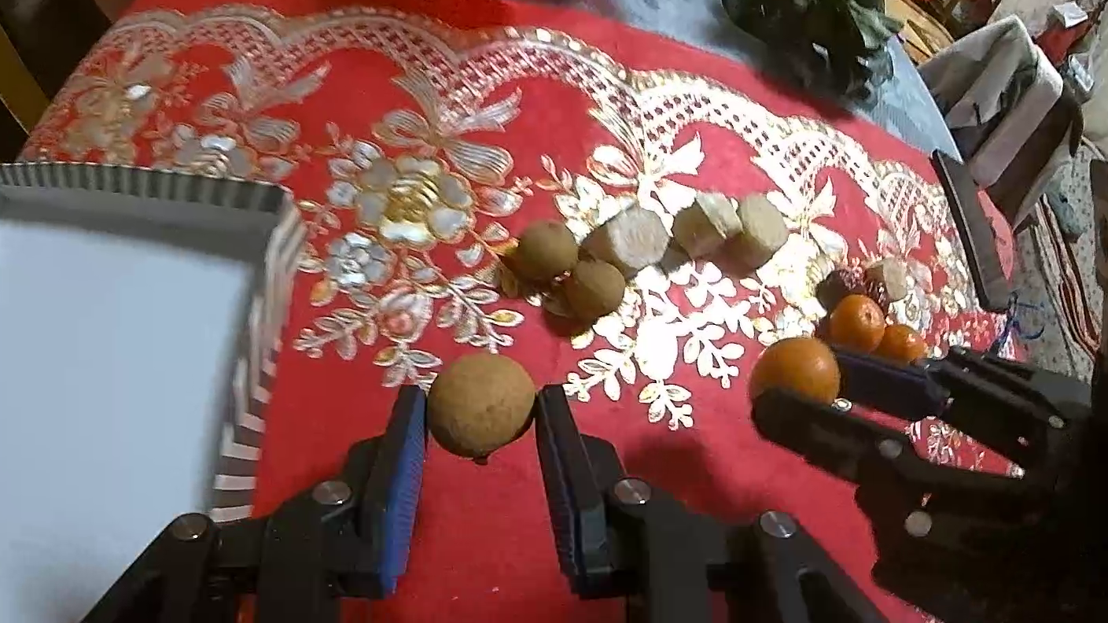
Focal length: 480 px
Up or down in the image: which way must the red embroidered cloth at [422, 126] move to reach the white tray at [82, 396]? down
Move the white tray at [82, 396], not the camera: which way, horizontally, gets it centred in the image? right
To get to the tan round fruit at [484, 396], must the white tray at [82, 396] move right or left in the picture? right
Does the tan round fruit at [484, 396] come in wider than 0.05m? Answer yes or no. no
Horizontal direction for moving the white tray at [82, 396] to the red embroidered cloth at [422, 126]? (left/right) right
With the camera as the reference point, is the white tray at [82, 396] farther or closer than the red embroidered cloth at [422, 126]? closer
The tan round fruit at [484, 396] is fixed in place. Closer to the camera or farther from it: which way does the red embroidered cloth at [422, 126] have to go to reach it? closer
